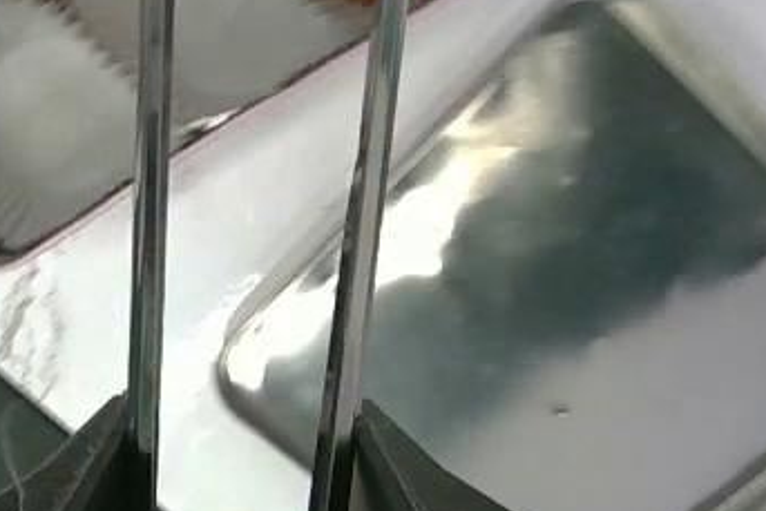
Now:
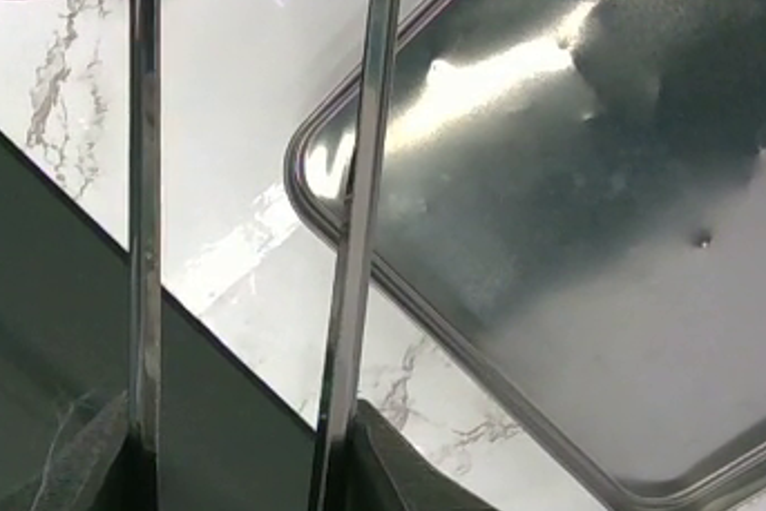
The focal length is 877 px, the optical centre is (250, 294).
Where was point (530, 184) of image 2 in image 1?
[416, 374]
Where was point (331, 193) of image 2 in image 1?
[255, 385]
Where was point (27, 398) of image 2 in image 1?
out of view
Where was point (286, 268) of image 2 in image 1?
[221, 455]
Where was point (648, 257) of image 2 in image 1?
[519, 427]
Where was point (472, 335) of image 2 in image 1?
hidden
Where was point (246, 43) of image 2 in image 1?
[177, 273]
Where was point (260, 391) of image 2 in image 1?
out of view
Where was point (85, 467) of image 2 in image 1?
on the gripper
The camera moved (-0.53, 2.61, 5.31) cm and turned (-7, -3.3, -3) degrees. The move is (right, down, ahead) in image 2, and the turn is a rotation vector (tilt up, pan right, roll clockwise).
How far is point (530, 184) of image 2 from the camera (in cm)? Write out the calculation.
Same point in image 1: (416, 374)
Lens distortion: small
Corrected for the turn = (416, 374) rotated by (7, 3.3, 3) degrees = (466, 277)
Shift in y = 277 - 184 = 93 px
Pixels from centre = 277 - 294 = -17 px
Depth = (focal length * move down - pixels from centre * move ahead) / shift = (877 * 2.61 - (-17) * 5.31) / 93 = (2288.97 - (-90.27)) / 93 = 2379.24 / 93 = 25.6 cm
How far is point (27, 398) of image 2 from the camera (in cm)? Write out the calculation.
Same point in image 1: out of view, so can't triangulate
Depth by eye ~ 30.1 cm
